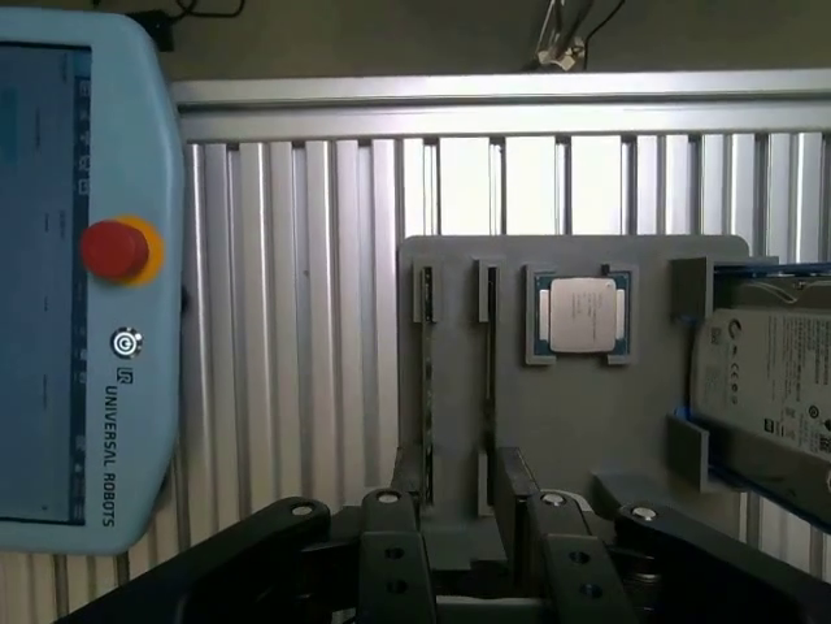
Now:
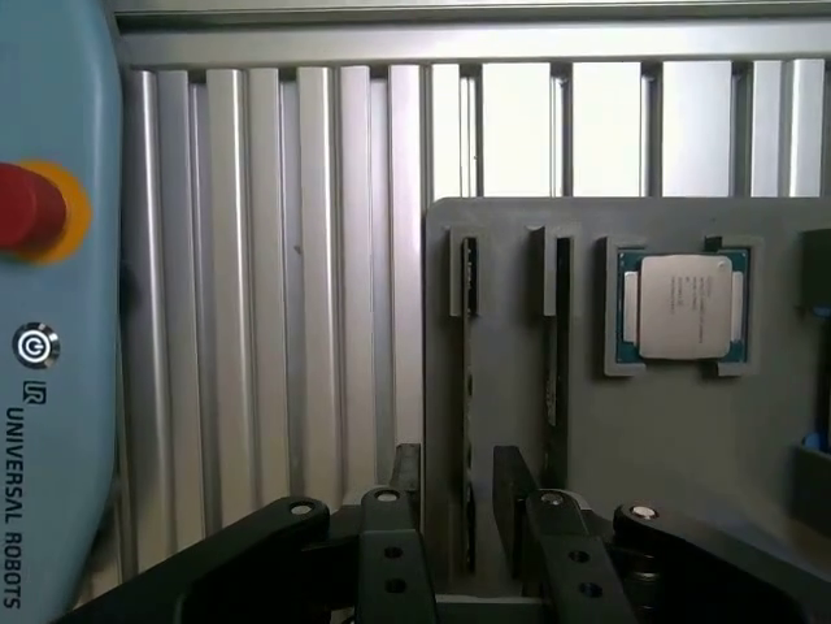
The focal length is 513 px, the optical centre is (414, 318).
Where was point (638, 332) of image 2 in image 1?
[549, 333]
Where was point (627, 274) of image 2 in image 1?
[542, 292]
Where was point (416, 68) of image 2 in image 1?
[391, 141]
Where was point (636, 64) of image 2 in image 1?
[551, 137]
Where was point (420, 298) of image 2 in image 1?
[395, 308]
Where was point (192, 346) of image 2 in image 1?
[229, 343]
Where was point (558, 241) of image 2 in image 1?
[489, 269]
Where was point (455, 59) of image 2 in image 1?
[419, 134]
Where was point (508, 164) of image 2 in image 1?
[459, 209]
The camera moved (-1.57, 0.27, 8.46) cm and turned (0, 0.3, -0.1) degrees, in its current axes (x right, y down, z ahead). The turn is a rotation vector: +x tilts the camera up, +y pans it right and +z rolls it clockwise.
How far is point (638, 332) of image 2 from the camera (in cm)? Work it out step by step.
Match in image 1: (549, 333)
Lens distortion: small
Without the rotation = (549, 333) rotated by (0, -0.3, 0.1) degrees = (546, 333)
Parallax in x = 546 - 638 = -92 px
Pixels from centre = 546 - 414 = 132 px
Depth = (focal length * move right - pixels from centre * move ahead) / parallax = (513 * (-1.57) - 132 * 8.46) / (-92) = (-805.41 - 1116.72) / (-92) = -1922.13 / (-92) = 20.9 cm
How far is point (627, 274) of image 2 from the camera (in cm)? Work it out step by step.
Match in image 1: (542, 292)
Lens distortion: small
Without the rotation = (542, 292) rotated by (0, -0.3, 0.1) degrees = (539, 292)
Parallax in x = 539 - 627 = -88 px
Pixels from centre = 539 - 414 = 125 px
Depth = (focal length * move right - pixels from centre * move ahead) / parallax = (513 * (-1.57) - 125 * 8.46) / (-88) = (-805.41 - 1057.5) / (-88) = -1862.91 / (-88) = 21.2 cm
